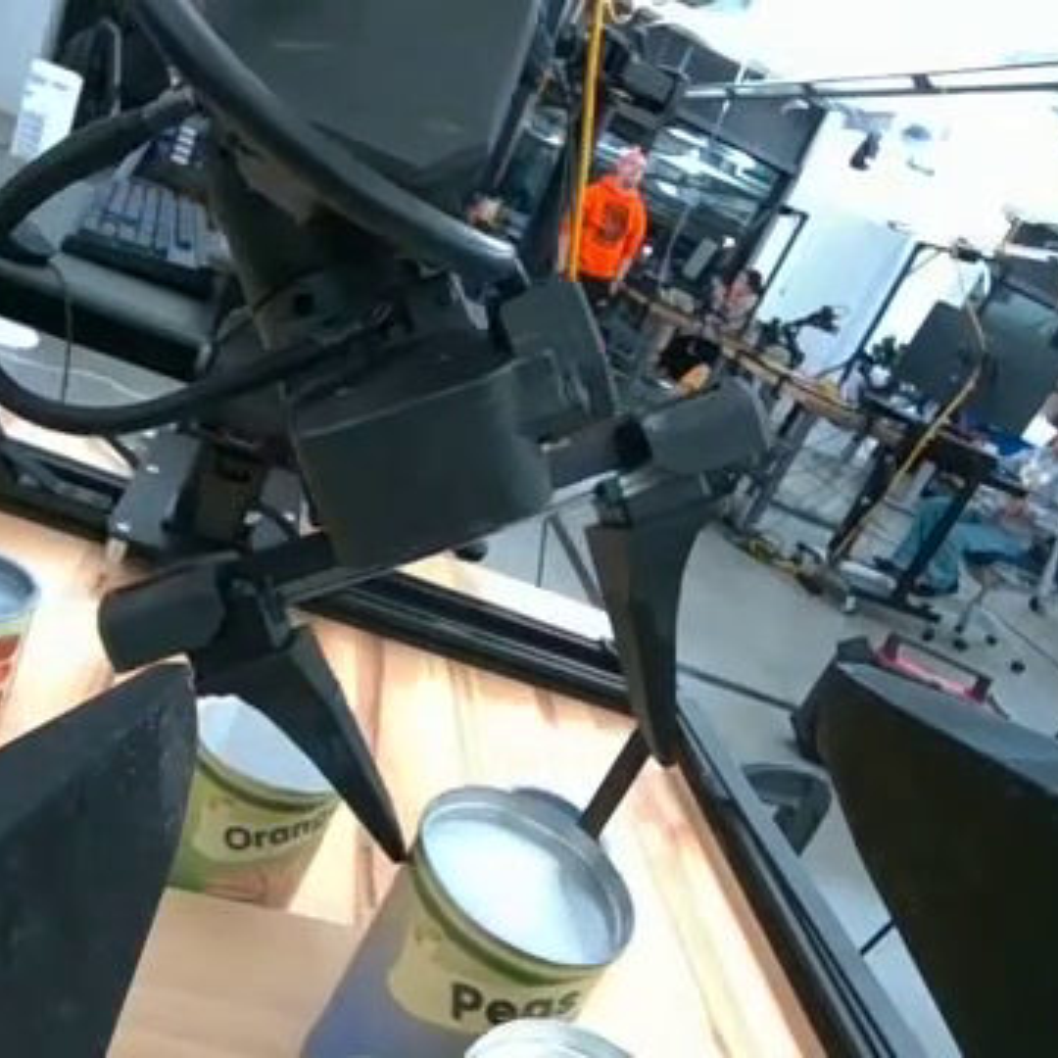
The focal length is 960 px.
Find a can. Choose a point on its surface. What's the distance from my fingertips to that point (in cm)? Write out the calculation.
Where the fingertips would meet: pixel (526, 697), depth: about 10.9 cm
Can: pixel (495, 938), depth: about 24.7 cm
Forward = object depth - fingertip depth = 24.7 - 10.9 = 13.8 cm
Right of the fingertips: about 0.5 cm
Down from the fingertips: about 8.7 cm
Distance = sqrt(forward^2 + right^2 + down^2) = sqrt(13.8^2 + 0.5^2 + 8.7^2) = 16.3 cm
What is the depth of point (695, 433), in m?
0.256
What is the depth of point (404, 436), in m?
0.198
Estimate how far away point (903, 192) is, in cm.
468.4
